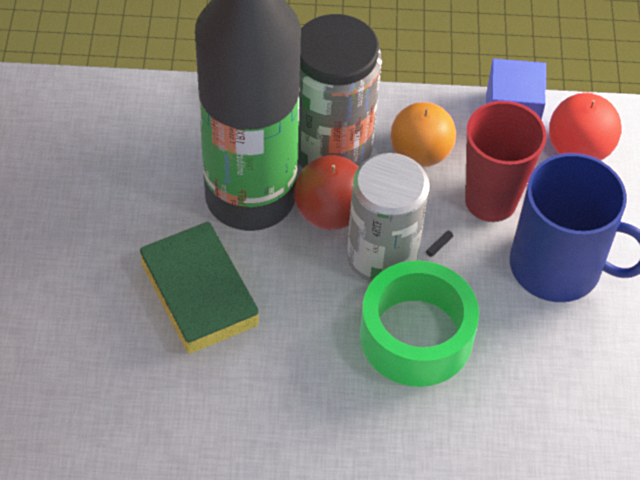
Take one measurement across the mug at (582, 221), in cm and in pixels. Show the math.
Real span ≈ 11.2 cm
Edge pixels: (512, 245), (625, 207)
Apparent span = sqrt((625 - 512)^2 + (245 - 207)^2) = 119 px
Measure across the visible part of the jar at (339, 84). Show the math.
Real span ≈ 13.4 cm
Edge pixels: (337, 155), (341, 14)
Apparent span = sqrt((341 - 337)^2 + (155 - 14)^2) = 141 px
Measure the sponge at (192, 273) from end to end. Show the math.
Real span ≈ 11.1 cm
Edge pixels: (173, 235), (226, 338)
Apparent span = sqrt((226 - 173)^2 + (338 - 235)^2) = 116 px
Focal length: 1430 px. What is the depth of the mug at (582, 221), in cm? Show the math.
Distance from the camera = focal length * real span / apparent span = 1430 * 11.2 / 119 = 134.6 cm
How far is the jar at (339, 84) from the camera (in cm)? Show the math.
Distance from the camera = focal length * real span / apparent span = 1430 * 13.4 / 141 = 135.9 cm
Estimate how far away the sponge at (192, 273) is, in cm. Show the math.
Distance from the camera = focal length * real span / apparent span = 1430 * 11.1 / 116 = 136.8 cm
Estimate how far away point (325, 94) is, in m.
1.284
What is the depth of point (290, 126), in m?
1.255
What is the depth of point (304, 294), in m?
1.319
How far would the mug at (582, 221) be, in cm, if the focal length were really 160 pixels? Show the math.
Distance from the camera = focal length * real span / apparent span = 160 * 11.2 / 119 = 15.1 cm
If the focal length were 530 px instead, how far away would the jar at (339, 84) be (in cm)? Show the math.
Distance from the camera = focal length * real span / apparent span = 530 * 13.4 / 141 = 50.4 cm
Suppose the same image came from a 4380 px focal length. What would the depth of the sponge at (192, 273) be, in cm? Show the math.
Distance from the camera = focal length * real span / apparent span = 4380 * 11.1 / 116 = 419.1 cm
